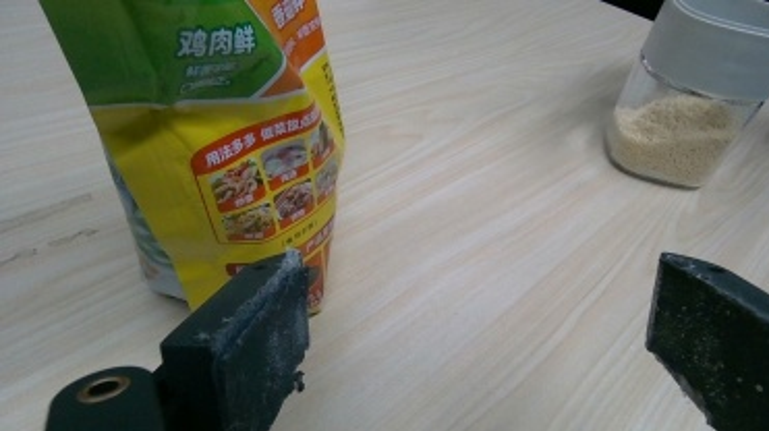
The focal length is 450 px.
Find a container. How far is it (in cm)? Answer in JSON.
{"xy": [722, 46], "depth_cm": 24.0}
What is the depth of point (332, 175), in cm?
15.9
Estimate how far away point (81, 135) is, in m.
0.258
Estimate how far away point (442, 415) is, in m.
0.175
